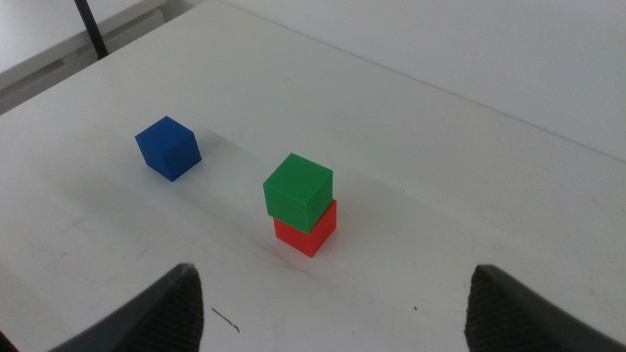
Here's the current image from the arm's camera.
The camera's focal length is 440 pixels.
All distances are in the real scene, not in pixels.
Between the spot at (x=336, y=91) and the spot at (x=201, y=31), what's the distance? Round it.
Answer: Roughly 12 inches in a straight line.
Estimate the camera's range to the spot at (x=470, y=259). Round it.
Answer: About 19 inches.
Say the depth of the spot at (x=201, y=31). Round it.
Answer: About 32 inches from the camera.
